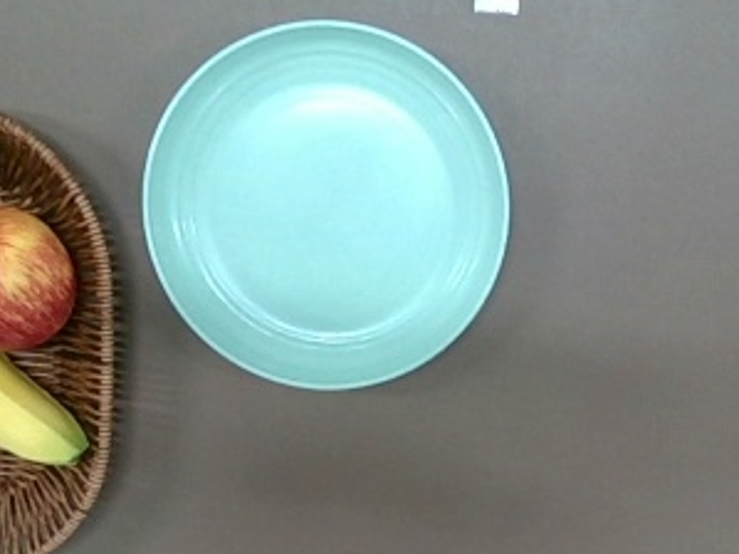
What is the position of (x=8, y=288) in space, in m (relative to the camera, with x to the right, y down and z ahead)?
(-0.180, 0.007, 0.489)

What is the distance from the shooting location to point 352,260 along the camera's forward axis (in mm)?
546

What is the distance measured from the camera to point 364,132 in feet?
1.759

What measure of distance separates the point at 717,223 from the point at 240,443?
30.5 cm

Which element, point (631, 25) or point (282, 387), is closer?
point (631, 25)

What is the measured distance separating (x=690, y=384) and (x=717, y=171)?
12.3 cm

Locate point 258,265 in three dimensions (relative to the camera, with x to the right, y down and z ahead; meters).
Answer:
(-0.062, -0.005, 0.550)

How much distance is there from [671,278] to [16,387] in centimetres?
37.1

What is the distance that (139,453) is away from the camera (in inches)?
22.76

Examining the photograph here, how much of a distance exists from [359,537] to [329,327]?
0.438ft

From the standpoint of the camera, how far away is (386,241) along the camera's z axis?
1.781 feet

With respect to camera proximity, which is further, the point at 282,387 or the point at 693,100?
the point at 282,387

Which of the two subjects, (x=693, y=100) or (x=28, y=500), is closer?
(x=693, y=100)

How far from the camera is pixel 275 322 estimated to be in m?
0.552

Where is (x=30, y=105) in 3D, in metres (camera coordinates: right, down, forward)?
(-0.187, -0.094, 0.552)

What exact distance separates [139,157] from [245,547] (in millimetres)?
241

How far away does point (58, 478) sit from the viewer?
56.4 cm

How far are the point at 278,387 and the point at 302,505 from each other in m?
0.076

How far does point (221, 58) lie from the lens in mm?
513

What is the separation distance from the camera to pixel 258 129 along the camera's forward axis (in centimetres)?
53.9

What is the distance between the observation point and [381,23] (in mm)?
531
